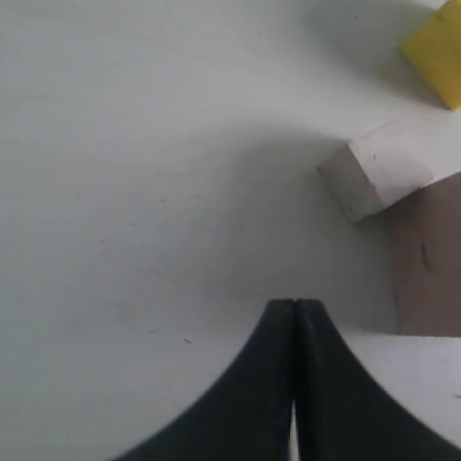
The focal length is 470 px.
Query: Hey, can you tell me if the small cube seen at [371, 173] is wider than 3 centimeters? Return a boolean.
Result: true
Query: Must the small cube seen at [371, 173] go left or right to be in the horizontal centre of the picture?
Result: left
